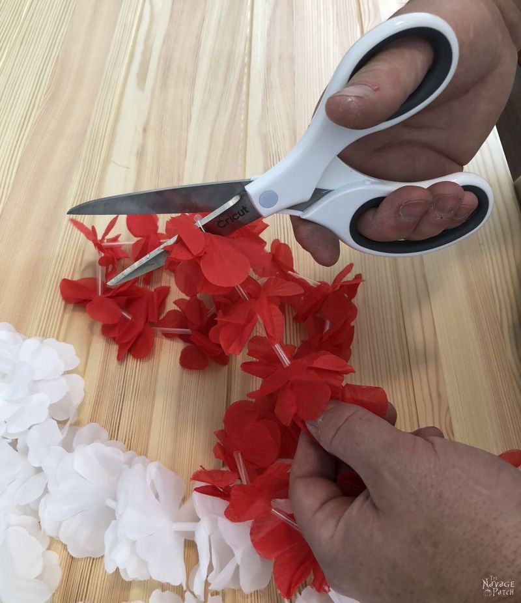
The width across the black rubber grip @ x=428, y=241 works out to 36 millimeters.
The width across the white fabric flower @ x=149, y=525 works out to 57 millimeters.
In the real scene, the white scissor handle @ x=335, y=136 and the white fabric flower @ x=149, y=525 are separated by 209 millimeters, point to point.
